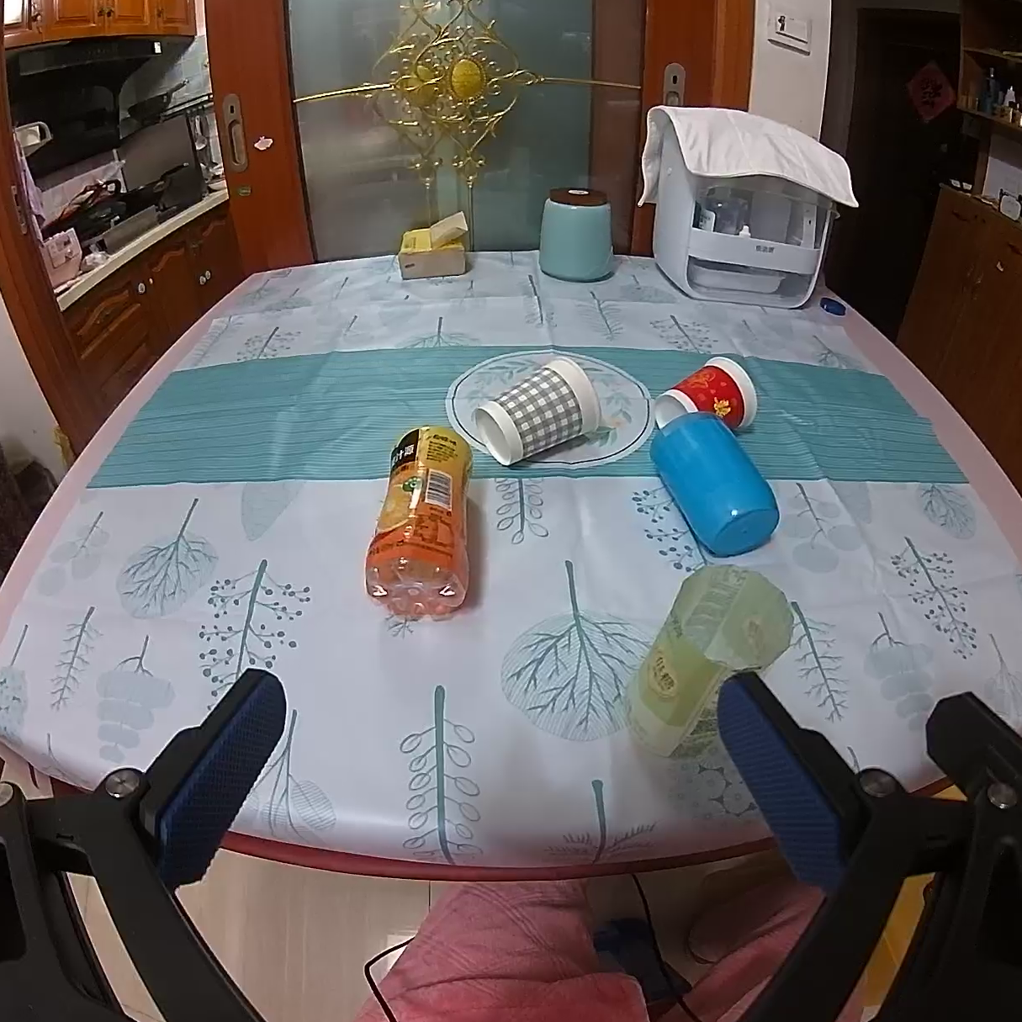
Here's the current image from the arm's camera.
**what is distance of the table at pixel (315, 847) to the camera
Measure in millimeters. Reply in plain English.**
In this image, the depth of the table at pixel (315, 847) is roughly 253 mm.

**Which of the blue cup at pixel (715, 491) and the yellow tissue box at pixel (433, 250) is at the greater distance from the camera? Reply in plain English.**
Between the yellow tissue box at pixel (433, 250) and the blue cup at pixel (715, 491), the one that lies farther from the camera is the yellow tissue box.

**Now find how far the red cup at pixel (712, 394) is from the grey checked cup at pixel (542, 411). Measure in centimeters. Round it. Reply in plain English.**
In the real scene, the grey checked cup at pixel (542, 411) and the red cup at pixel (712, 394) are separated by 16 cm, point to point.

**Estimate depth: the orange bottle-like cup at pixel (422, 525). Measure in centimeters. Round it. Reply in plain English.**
The depth of the orange bottle-like cup at pixel (422, 525) is 31 cm.

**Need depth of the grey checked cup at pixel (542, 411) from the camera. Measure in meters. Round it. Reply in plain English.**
The camera sees the grey checked cup at pixel (542, 411) at a depth of 0.42 m.

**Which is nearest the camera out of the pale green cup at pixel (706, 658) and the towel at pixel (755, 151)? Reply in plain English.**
Between the pale green cup at pixel (706, 658) and the towel at pixel (755, 151), the lens is nearest to the pale green cup.

